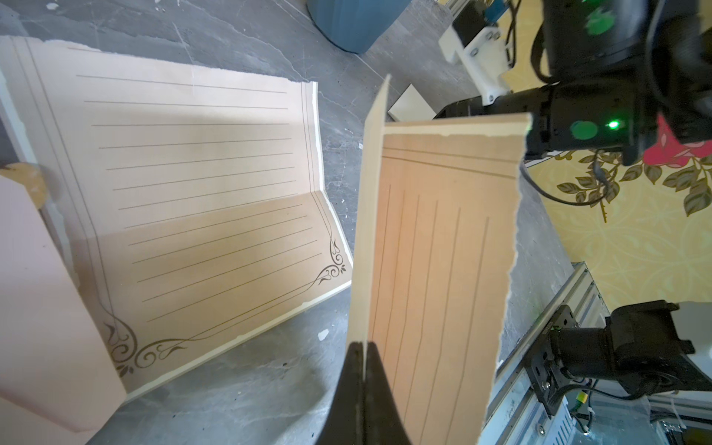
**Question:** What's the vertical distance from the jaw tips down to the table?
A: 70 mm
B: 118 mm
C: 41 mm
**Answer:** B

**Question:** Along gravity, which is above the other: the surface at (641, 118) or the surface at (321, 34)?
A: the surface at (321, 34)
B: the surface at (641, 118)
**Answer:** B

